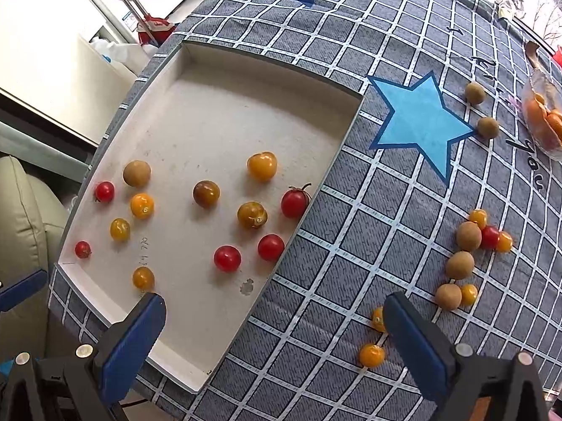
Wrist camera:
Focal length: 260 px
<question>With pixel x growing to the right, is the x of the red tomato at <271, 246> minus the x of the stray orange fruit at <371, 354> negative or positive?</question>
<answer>negative</answer>
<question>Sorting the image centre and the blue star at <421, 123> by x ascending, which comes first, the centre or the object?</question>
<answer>the centre</answer>
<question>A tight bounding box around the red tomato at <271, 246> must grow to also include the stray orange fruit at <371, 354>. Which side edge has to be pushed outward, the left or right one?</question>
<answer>right</answer>
